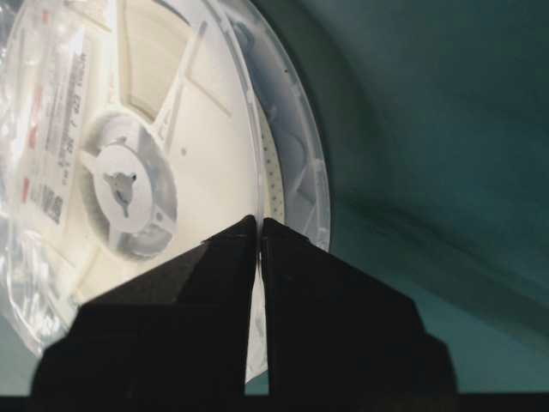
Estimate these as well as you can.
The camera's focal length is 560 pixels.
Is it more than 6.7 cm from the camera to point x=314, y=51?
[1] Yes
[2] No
1
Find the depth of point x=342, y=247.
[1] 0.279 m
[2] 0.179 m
2
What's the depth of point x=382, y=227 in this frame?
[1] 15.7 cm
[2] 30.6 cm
1
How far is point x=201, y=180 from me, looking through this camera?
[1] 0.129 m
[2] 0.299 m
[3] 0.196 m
3
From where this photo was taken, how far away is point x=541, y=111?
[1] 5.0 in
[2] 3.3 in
1
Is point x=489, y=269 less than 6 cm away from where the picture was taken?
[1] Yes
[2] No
2
